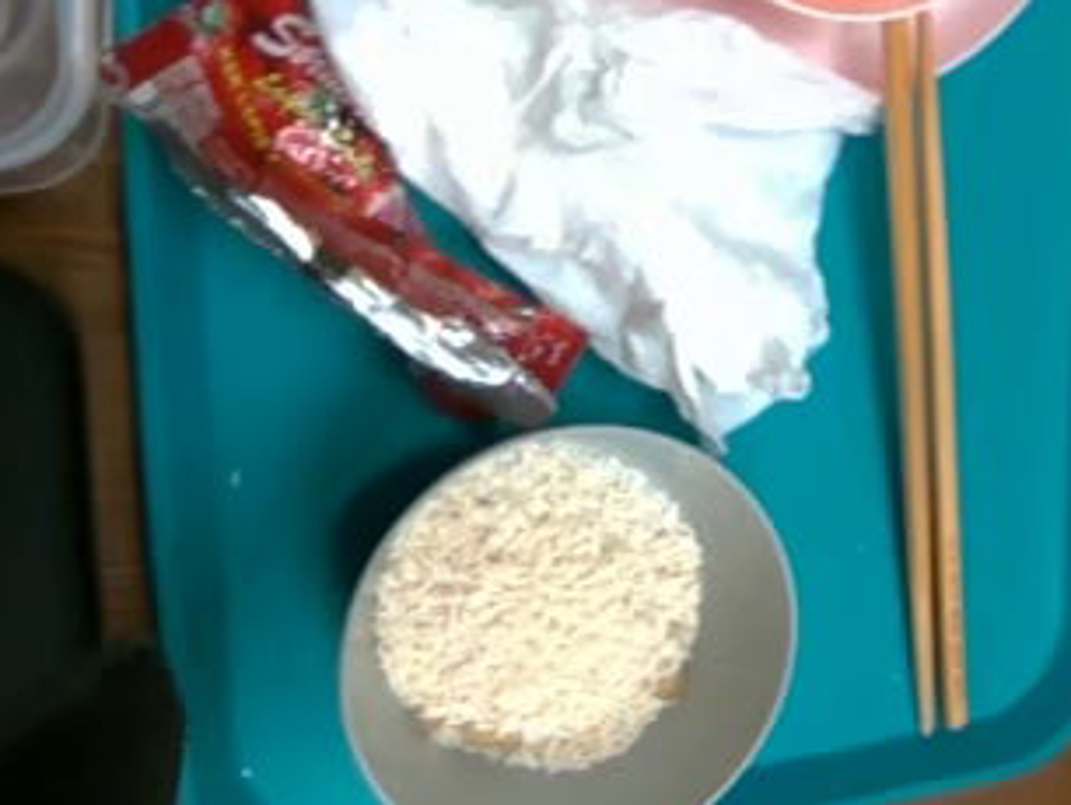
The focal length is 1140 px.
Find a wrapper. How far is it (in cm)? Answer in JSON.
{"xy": [330, 187], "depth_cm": 28.6}
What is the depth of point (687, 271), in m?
0.304
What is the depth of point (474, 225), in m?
0.300
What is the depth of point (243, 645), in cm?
31.0
